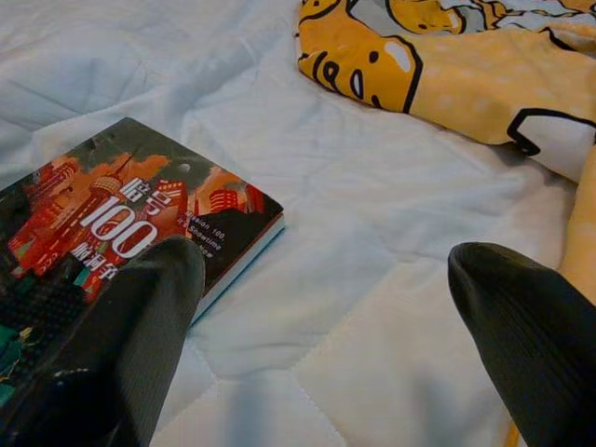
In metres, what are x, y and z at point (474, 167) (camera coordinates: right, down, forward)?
(0.122, -0.039, 0.258)

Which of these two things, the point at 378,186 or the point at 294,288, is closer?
the point at 294,288

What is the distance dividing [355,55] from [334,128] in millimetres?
84

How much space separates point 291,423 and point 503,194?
190mm

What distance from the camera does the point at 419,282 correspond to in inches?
7.98

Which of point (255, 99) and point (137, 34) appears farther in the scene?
point (137, 34)

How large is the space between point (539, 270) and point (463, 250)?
0.070 feet

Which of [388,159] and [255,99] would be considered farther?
[255,99]

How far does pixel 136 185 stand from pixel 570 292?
0.215m

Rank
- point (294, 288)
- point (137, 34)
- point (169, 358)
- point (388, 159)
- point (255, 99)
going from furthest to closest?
1. point (137, 34)
2. point (255, 99)
3. point (388, 159)
4. point (294, 288)
5. point (169, 358)

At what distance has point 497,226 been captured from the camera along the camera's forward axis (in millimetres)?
225

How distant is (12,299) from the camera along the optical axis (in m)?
0.179

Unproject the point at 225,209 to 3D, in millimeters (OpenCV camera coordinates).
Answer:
(-41, -8, 210)

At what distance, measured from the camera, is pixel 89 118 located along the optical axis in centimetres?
26.5

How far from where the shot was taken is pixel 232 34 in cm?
38.7

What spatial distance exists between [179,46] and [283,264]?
10.81 inches

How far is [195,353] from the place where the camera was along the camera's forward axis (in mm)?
177

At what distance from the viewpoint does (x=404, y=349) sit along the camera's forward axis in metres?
0.184

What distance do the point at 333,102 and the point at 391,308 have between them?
0.186m

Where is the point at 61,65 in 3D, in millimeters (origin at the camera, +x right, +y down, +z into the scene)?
(-183, -121, 284)

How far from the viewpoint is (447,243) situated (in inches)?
8.56

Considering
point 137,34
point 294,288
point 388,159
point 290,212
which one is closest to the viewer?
point 294,288

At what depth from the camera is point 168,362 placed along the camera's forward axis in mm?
78
